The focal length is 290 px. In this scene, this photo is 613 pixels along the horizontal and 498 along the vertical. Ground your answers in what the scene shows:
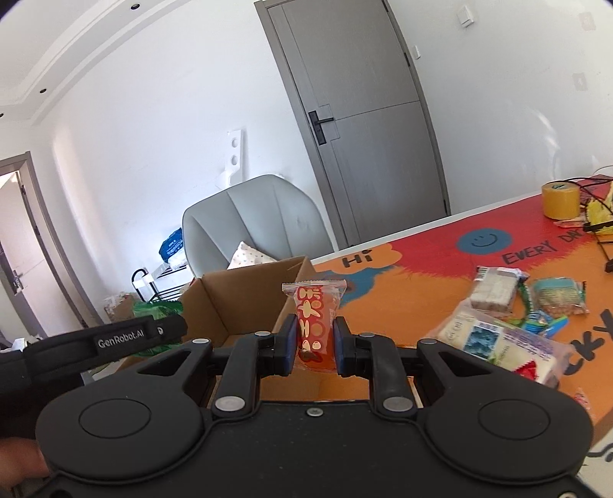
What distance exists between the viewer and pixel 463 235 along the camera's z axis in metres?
0.438

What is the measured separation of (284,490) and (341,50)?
2.015 metres

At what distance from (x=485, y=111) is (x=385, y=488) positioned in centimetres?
140.4

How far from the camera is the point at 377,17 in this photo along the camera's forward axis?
1408 mm

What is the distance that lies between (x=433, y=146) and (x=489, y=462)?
2.028 m

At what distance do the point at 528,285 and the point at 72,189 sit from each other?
2.961 meters

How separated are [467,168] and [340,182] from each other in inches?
32.85

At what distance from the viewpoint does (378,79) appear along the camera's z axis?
5.226 feet

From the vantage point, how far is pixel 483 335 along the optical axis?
0.209m

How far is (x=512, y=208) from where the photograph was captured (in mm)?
460

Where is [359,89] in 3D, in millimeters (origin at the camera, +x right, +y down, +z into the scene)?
(287, -1052, 1624)

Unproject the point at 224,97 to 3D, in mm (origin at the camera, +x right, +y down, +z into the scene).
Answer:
(-601, -1028, 1638)

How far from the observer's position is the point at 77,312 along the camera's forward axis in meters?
2.040

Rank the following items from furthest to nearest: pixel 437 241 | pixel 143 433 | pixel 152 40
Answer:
pixel 152 40
pixel 437 241
pixel 143 433

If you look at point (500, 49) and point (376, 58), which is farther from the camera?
point (376, 58)

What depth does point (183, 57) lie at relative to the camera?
1.506 metres

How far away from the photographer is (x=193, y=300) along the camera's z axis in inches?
12.76

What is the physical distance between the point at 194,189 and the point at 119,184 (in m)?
0.713

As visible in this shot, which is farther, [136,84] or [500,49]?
[136,84]

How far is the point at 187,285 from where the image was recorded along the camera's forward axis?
80.95 inches

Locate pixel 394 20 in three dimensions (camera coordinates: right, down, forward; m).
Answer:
(0.536, -1.563, 1.394)

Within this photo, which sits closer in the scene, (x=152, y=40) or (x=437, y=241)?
(x=437, y=241)

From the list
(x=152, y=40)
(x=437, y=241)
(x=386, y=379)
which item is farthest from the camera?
(x=152, y=40)
